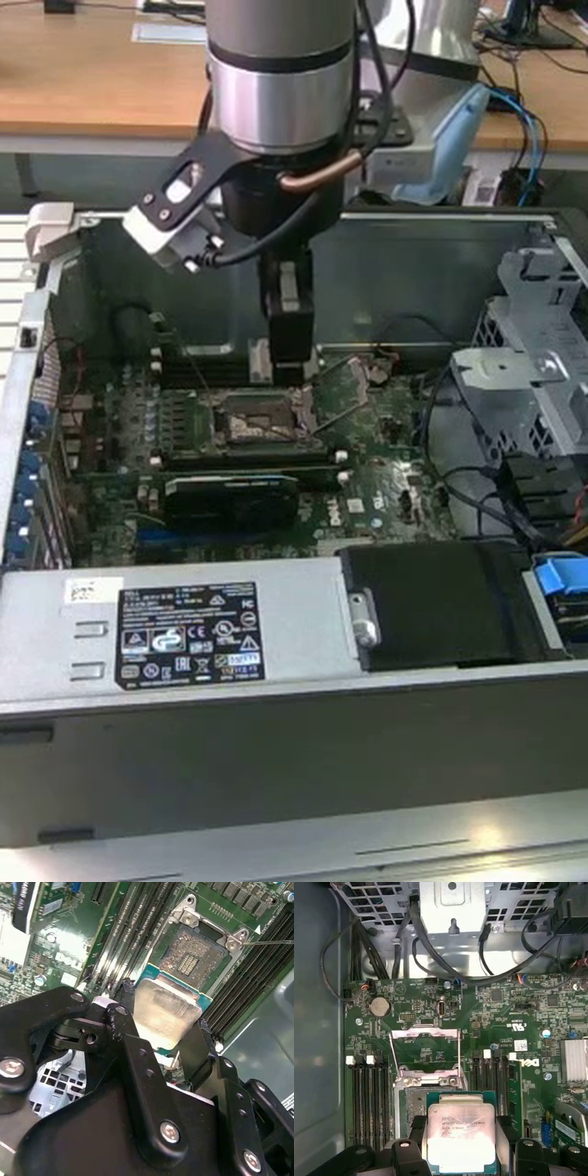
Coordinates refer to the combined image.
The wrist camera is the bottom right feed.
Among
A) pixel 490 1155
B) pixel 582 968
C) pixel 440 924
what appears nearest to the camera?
pixel 490 1155

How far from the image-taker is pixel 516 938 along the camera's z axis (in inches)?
10.70

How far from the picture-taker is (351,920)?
255 mm

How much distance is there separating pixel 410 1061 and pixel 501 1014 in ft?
0.35

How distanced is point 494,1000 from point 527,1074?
0.08 meters

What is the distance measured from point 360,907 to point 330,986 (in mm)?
82

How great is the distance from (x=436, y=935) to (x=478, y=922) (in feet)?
0.10

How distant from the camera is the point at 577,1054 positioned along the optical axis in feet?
0.77

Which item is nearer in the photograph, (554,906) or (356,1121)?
(554,906)

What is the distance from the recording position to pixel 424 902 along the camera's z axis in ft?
0.59

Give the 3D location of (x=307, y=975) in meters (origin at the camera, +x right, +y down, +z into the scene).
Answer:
(-0.110, -0.043, 0.202)

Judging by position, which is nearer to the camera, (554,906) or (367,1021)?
(554,906)

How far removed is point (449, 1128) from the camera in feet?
0.50

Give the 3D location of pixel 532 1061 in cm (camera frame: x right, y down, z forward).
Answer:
(9.4, 3.3, 24.7)

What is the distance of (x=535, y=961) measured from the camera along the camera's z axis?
0.27 m

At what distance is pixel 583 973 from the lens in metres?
0.25

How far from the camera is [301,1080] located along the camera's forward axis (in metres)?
0.19
